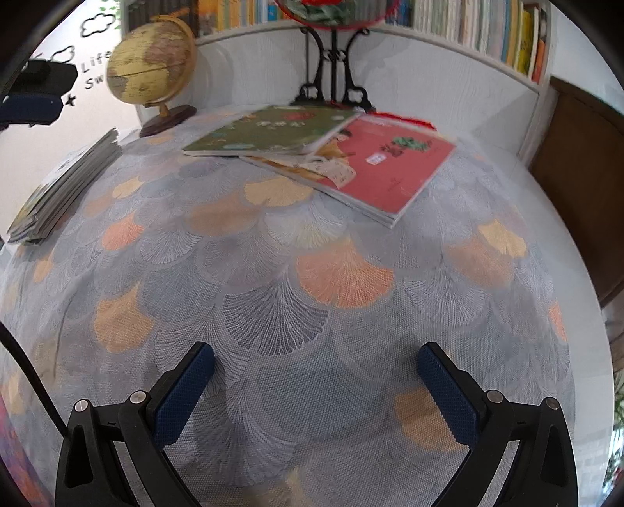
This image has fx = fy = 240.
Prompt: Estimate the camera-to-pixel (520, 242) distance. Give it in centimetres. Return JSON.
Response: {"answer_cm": 15.5}

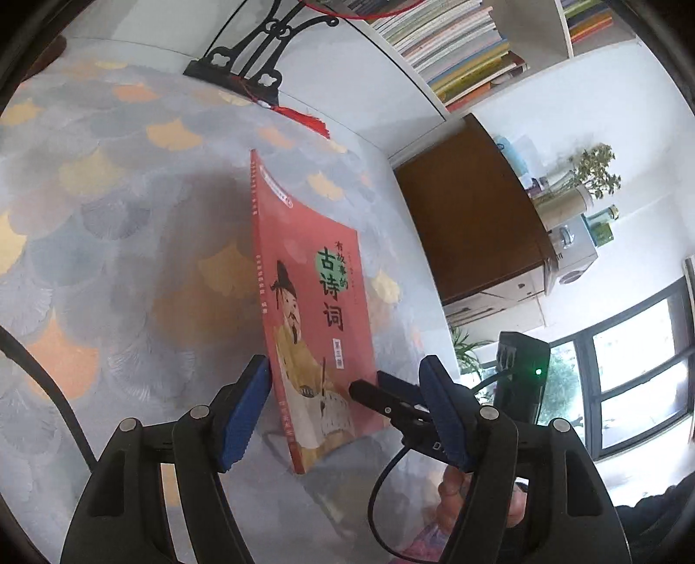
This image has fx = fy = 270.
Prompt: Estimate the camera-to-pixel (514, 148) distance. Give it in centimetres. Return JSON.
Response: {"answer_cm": 53.7}

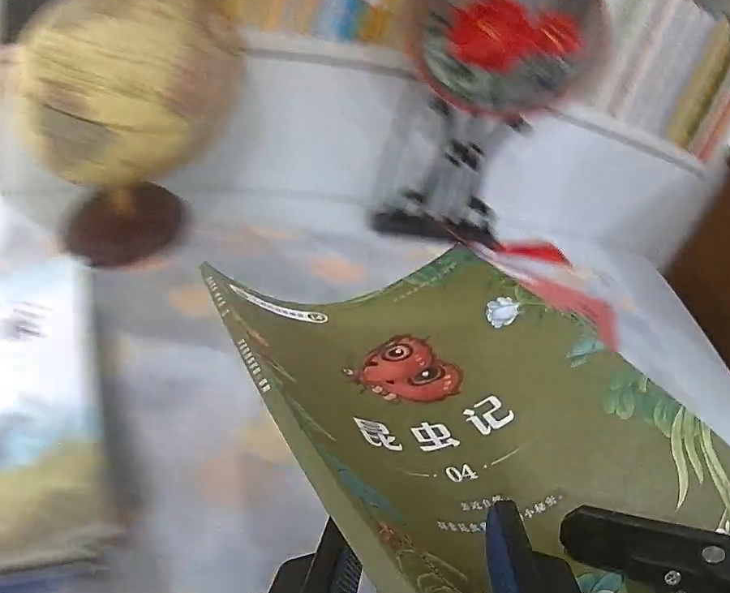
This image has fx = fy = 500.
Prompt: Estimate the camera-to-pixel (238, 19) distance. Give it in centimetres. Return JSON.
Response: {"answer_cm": 49.0}

